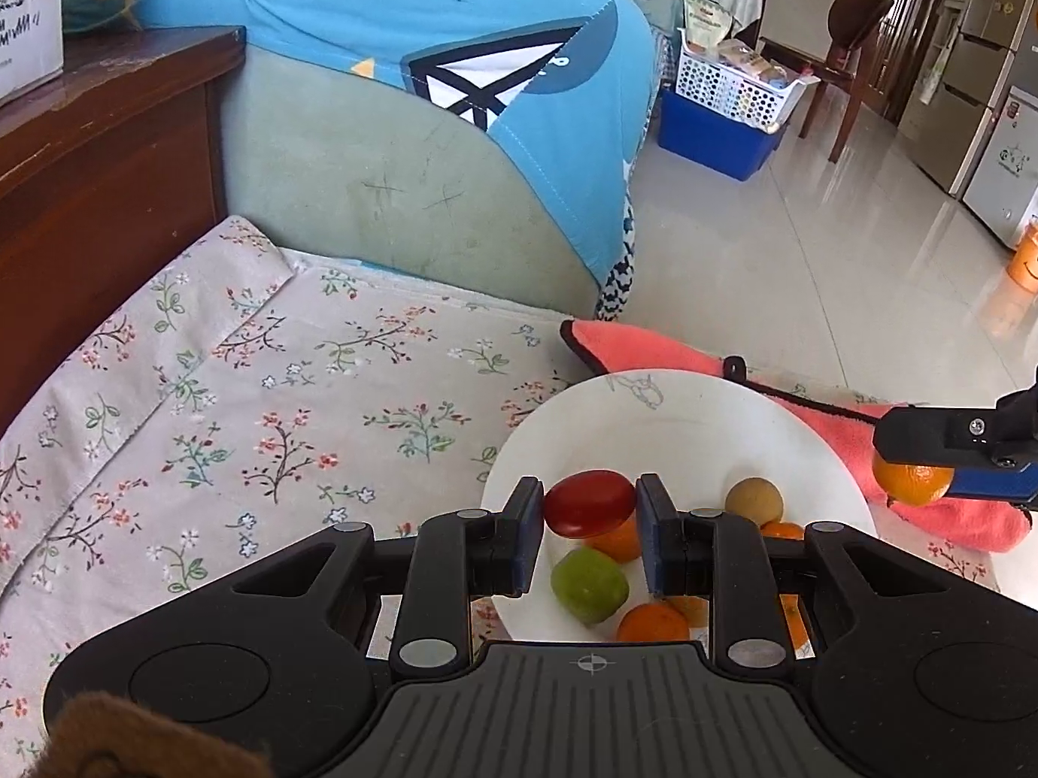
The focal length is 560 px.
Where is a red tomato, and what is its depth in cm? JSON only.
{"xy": [591, 501], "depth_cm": 14.0}
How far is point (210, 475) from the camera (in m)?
0.237
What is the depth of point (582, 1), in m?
0.291
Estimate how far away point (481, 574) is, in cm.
10.0
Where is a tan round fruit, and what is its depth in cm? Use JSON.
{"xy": [754, 498], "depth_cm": 26.2}
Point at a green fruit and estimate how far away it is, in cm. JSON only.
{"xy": [591, 586], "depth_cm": 21.8}
